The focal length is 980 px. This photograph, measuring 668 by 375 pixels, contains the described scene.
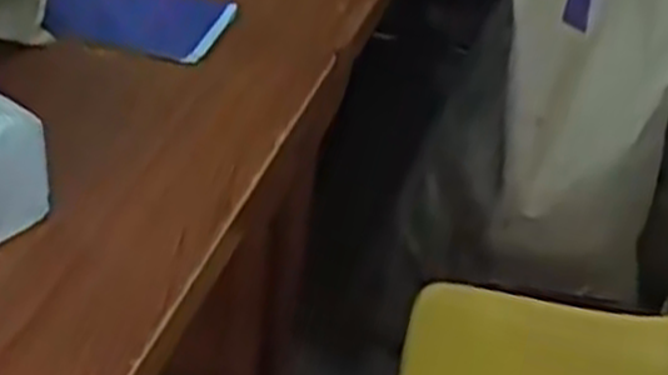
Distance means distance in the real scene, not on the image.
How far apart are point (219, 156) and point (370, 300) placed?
29.18 inches

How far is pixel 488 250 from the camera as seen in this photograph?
1182 millimetres

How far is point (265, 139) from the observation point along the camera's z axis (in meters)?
0.670

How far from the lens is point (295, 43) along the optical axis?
0.813 metres

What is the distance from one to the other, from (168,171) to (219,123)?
0.073 m

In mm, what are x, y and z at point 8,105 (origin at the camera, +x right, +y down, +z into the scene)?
(-179, -45, 531)

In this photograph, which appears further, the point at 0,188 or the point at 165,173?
the point at 165,173

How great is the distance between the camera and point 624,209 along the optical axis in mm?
1157

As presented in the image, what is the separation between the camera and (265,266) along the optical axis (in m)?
0.889

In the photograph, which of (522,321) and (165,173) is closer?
(165,173)

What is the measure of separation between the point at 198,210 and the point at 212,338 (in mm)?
264

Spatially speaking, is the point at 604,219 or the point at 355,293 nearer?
the point at 604,219

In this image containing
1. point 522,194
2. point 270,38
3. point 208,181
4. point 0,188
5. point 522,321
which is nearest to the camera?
point 0,188

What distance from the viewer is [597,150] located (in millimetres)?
1100

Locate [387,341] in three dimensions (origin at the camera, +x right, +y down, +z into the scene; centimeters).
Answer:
(7.5, 21.9, 139.5)

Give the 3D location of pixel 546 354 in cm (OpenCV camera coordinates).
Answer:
(21.3, 16.9, 100.3)

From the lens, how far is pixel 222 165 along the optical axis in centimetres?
64.4

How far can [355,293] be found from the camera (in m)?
1.345

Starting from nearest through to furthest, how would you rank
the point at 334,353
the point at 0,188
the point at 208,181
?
the point at 0,188, the point at 208,181, the point at 334,353

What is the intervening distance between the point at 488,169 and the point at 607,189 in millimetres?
138

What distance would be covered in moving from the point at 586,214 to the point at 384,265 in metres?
0.305

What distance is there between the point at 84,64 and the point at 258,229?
0.650ft

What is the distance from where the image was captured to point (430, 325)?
3.236 feet
